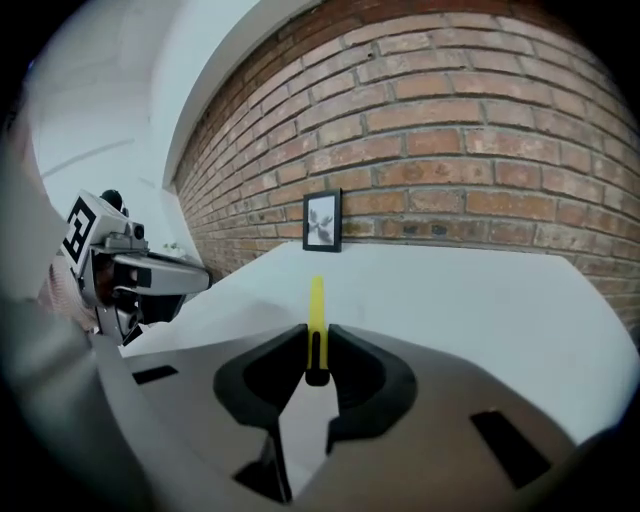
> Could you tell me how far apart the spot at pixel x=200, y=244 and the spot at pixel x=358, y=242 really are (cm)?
Approximately 150.6 cm.
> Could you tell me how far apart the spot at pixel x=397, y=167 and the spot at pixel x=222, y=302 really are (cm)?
Approximately 44.8 cm.
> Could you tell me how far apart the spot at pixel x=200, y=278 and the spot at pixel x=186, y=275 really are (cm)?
Approximately 1.6 cm.
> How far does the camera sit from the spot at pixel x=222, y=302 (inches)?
Maybe 10.5 in.
